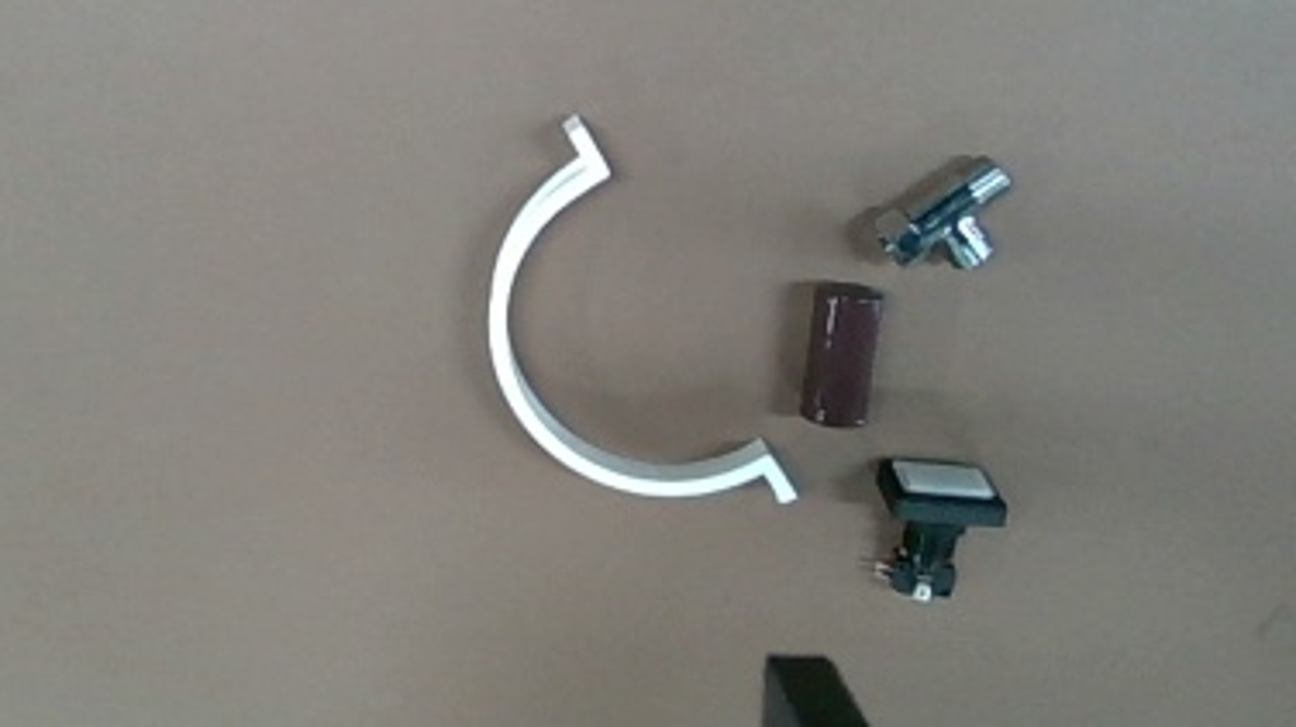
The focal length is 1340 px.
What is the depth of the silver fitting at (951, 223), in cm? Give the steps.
True size ≈ 6.1 cm
Endpoints: (895, 259), (1009, 188)
Apparent size = √((1009 − 895)² + (259 − 188)²) = 134 px
Distance from the camera = focal length × true size / apparent size = 1340 × 6.1 / 134 = 61.0 cm
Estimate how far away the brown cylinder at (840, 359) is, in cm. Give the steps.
True size ≈ 6.5 cm
Endpoints: (833, 426), (850, 283)
Apparent size = √((850 − 833)² + (426 − 283)²) = 144 px
Distance from the camera = focal length × true size / apparent size = 1340 × 6.5 / 144 = 60.5 cm
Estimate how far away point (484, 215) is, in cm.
61.2
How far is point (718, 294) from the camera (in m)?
0.61
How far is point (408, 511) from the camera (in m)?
0.64
